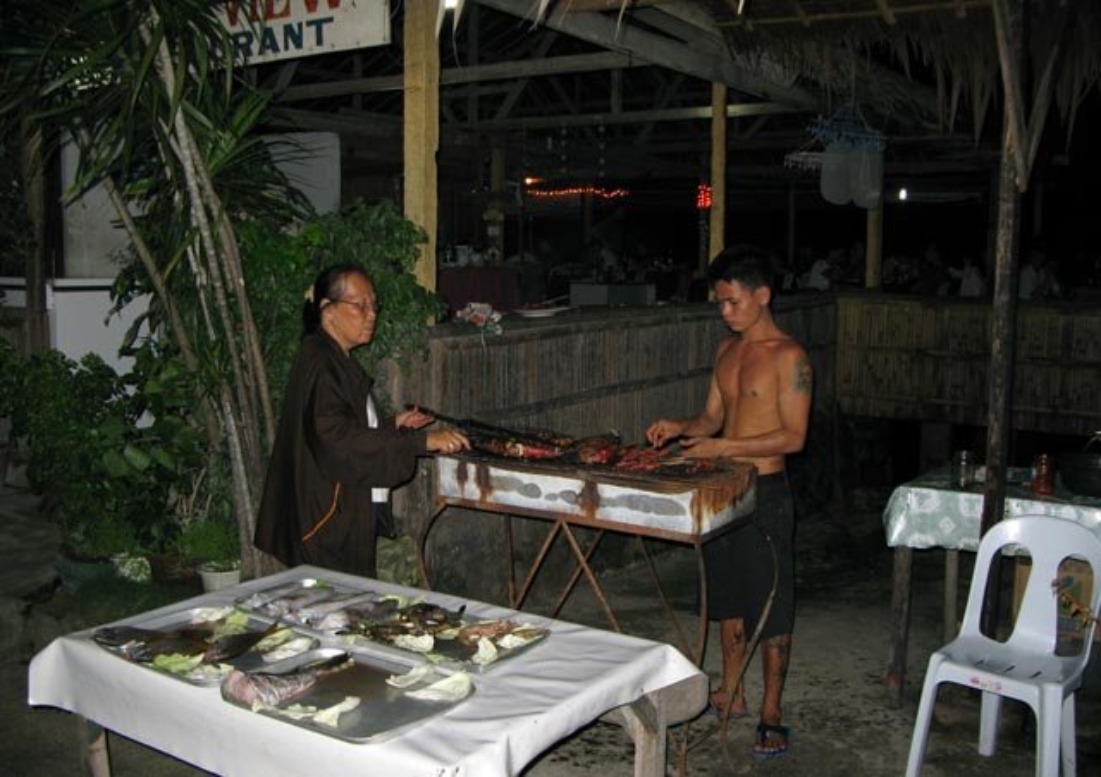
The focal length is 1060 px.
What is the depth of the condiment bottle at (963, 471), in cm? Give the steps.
Edges: (964, 450), (962, 489)
Actual size ≈ 20.0 cm
Apparent size = √((964 − 962)² + (489 − 450)²) = 39 px
Depth = focal length × actual size ÷ apparent size = 1060 × 20.0 ÷ 39 = 543.6 cm
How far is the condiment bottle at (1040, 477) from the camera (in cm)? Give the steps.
Edges: (1041, 453), (1041, 496)
Actual size ≈ 21.5 cm
Apparent size = 496 − 453 = 43 px
Depth = focal length × actual size ÷ apparent size = 1060 × 21.5 ÷ 43 = 530.0 cm
